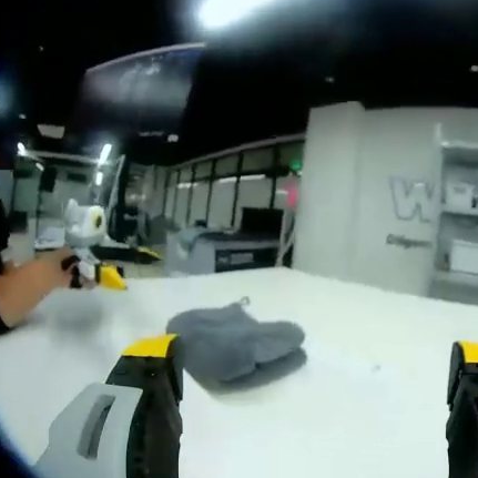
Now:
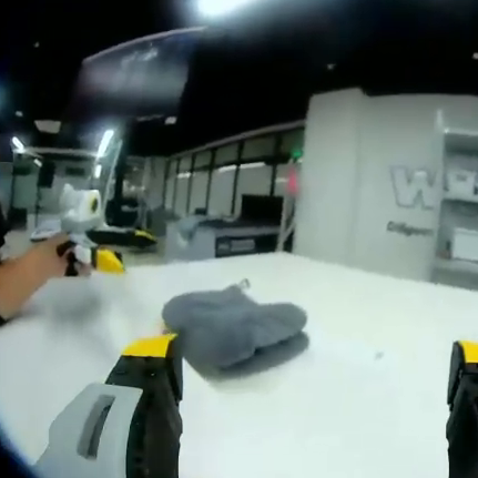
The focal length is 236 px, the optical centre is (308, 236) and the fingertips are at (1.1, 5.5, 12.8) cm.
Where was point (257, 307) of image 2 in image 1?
[257, 325]
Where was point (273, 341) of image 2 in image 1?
[272, 357]
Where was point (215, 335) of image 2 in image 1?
[217, 349]
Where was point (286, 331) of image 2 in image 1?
[285, 347]
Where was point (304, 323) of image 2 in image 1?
[302, 340]
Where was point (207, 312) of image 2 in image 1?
[209, 328]
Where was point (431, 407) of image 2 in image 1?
[427, 417]
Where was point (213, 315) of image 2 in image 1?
[215, 331]
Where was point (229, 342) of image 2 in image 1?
[230, 356]
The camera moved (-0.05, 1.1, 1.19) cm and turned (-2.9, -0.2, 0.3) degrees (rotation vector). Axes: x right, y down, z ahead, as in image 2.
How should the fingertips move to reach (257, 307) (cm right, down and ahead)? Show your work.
Same point in image 1: (257, 325)
Lens distortion: small
With the camera's turn undone = (257, 325) rotated by (2.9, 0.2, -0.3) degrees = (259, 312)
Disparity in y = 312 - 307 = 5 px, too small to triangulate
Depth by eye: about 33.6 cm
Right of the camera: about -7.5 cm
Down from the camera: about 10.7 cm
Offset = (right, down, depth) - fingertips = (-7.5, 10.7, 33.6) - (1.1, 5.5, 12.8) = (-8.6, 5.2, 20.8) cm
Between the fingers? no
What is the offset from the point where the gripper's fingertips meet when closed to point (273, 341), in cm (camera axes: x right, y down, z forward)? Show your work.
Same point in image 1: (272, 357)
Lens distortion: too large to triangulate
Depth by eye: about 27.6 cm
Right of the camera: about -4.4 cm
Down from the camera: about 13.3 cm
Offset = (right, down, depth) - fingertips = (-4.4, 13.3, 27.6) - (1.1, 5.5, 12.8) = (-5.5, 7.8, 14.8) cm
Between the fingers? no
